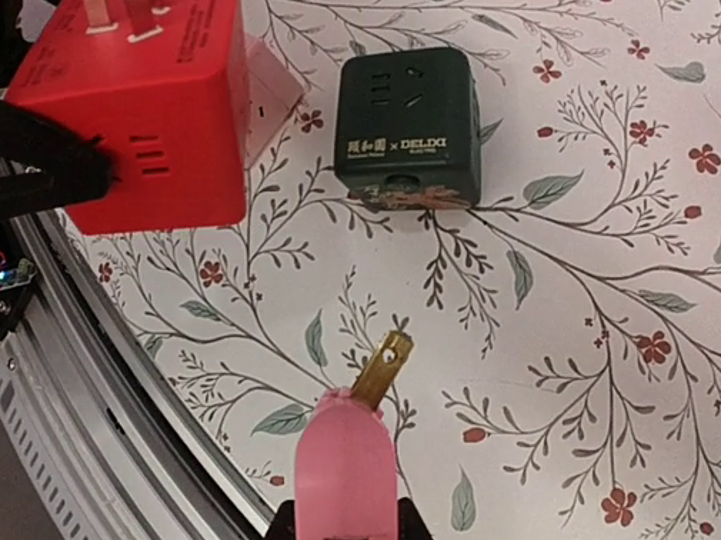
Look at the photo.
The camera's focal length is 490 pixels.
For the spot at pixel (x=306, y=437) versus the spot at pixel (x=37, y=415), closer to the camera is the spot at pixel (x=306, y=437).
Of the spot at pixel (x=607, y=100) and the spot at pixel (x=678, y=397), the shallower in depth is the spot at pixel (x=678, y=397).
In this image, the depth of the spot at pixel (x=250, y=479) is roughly 24.0 cm.
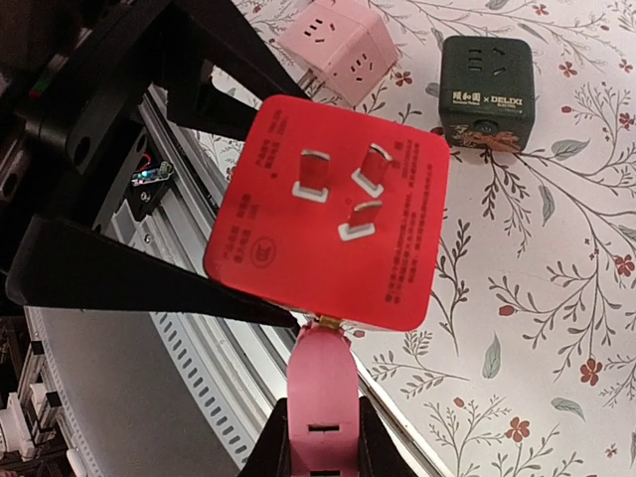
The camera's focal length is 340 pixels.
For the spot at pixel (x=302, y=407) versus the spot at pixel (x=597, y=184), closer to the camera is the spot at pixel (x=302, y=407).
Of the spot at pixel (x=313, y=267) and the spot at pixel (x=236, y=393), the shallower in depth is the spot at pixel (x=313, y=267).
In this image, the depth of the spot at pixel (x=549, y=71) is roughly 19.2 cm.
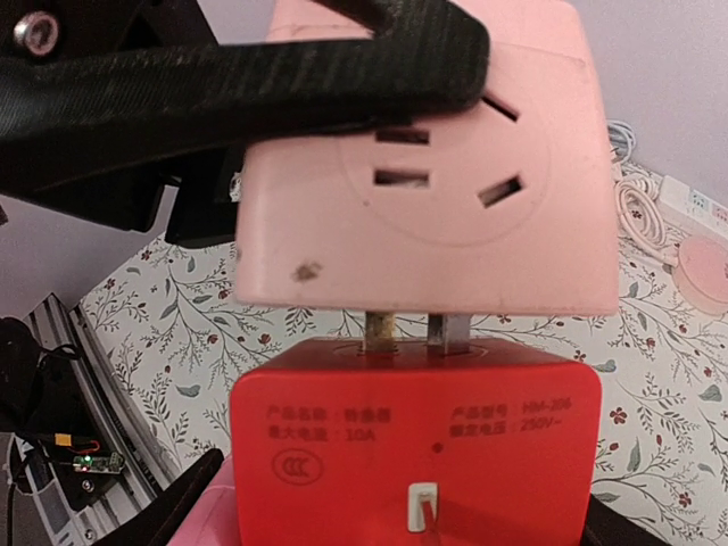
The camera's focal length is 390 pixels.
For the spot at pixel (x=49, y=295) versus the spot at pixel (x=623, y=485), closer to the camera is the spot at pixel (x=623, y=485).
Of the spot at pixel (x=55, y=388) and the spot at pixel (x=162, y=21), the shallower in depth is the spot at pixel (x=162, y=21).
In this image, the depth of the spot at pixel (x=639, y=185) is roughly 42.7 cm.
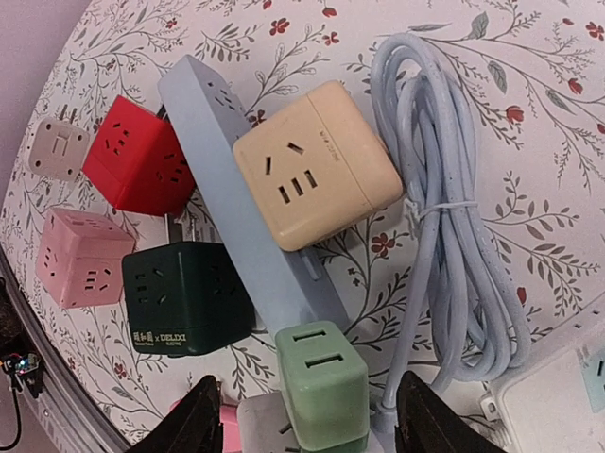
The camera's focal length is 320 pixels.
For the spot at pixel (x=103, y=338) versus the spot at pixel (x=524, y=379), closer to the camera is the spot at pixel (x=524, y=379).
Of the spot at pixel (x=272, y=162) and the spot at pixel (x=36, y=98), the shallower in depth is the spot at pixel (x=272, y=162).
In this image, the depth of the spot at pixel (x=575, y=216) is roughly 13.5 cm.
